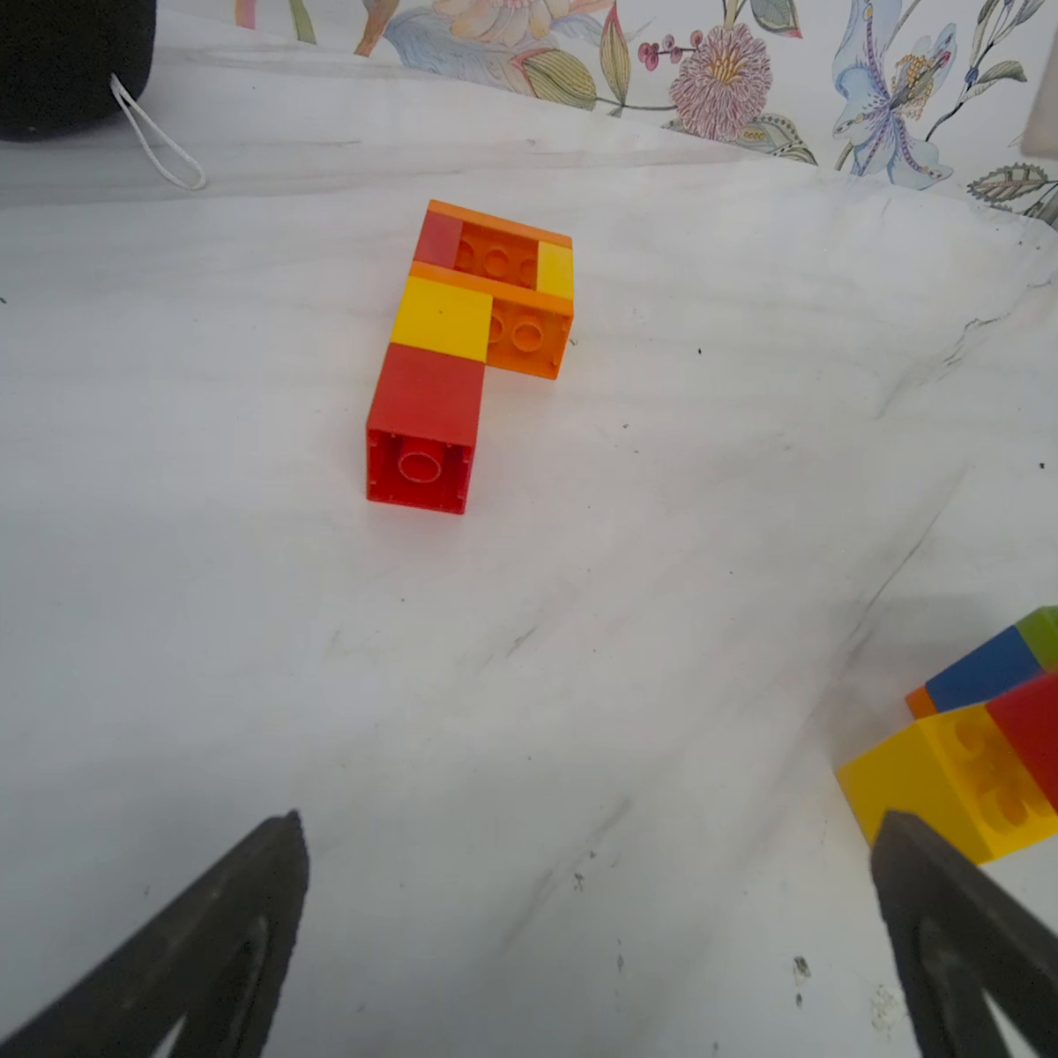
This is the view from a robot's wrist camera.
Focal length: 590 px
For my depth test, please say which of the red lego brick at (427, 406) and the yellow brick at (444, 314) is the farther object.
Answer:
The yellow brick.
What's the as-the-crow-flies distance from the red lego brick at (427, 406) to the yellow brick at (444, 314)? A rough figure will do.
Answer:
46 mm.
gripper aperture needed for the red lego brick at (427, 406)? A rough figure will do.
Answer:
31 mm.
